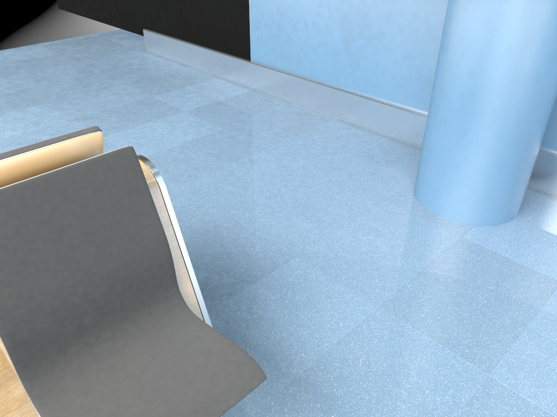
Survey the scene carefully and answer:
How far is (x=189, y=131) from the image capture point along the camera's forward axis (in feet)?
12.0

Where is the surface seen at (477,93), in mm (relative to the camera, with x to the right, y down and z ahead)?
(930, -538, 2257)

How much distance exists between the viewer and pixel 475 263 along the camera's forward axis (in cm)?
234

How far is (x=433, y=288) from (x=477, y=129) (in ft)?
2.63

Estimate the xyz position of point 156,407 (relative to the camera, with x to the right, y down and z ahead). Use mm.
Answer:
(-307, 501, 1211)

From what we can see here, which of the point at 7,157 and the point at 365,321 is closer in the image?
the point at 7,157

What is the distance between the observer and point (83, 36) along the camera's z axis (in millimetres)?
6123

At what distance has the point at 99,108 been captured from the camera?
159 inches

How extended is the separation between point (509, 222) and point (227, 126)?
6.94 feet

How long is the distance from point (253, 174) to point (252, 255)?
84 centimetres

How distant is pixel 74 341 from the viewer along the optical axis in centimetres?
132

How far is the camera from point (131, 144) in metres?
3.46

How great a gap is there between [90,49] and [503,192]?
492 cm

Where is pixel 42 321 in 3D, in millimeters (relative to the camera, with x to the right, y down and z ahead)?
(-605, 289, 1236)

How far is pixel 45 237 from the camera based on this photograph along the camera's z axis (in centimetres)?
123

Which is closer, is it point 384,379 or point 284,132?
point 384,379

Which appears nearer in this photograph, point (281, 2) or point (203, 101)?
point (281, 2)

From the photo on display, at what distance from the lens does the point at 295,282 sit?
2.21 meters

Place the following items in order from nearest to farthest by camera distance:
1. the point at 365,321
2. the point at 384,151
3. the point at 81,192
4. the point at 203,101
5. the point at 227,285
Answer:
1. the point at 81,192
2. the point at 365,321
3. the point at 227,285
4. the point at 384,151
5. the point at 203,101

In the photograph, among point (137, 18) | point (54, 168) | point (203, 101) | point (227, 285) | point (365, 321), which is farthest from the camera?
point (137, 18)

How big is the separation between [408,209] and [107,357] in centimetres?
188

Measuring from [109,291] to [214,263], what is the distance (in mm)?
991

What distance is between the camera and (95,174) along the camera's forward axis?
1.30 m
